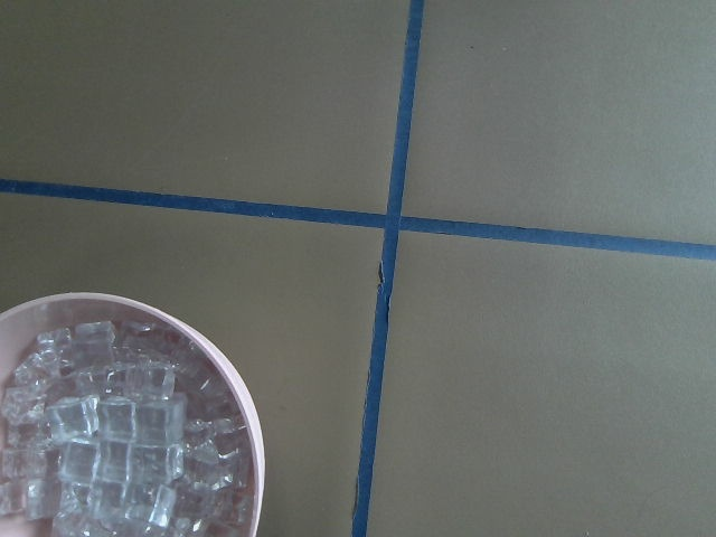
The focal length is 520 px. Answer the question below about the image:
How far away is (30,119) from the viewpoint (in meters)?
0.398

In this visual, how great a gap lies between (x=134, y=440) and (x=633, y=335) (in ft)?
1.092

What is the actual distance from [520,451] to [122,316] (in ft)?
0.914

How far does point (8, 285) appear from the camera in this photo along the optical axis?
39.1cm

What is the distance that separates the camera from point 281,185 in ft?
1.248

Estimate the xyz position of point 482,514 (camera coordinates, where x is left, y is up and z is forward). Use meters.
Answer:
(-0.085, -0.170, 0.355)

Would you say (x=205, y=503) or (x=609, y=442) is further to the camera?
(x=609, y=442)

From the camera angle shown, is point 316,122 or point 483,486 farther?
point 316,122

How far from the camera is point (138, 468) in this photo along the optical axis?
0.312 m

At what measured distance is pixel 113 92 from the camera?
1.295 ft

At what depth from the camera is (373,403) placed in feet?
1.197

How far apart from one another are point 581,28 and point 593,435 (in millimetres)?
288

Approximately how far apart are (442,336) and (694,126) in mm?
230

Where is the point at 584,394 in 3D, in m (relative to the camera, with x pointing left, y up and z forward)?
(-0.155, -0.088, 0.356)

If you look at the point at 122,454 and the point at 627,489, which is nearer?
the point at 122,454

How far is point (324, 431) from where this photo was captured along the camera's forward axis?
0.366 m

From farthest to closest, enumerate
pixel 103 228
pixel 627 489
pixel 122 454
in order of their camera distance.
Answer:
pixel 103 228 → pixel 627 489 → pixel 122 454

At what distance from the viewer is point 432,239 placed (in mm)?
370

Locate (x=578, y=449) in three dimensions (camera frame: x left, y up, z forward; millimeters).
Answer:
(-150, -125, 353)

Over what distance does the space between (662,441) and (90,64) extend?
499mm

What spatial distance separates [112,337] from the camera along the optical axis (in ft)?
1.076

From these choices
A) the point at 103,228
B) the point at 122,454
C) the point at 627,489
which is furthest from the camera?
the point at 103,228

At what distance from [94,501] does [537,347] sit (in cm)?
30.1
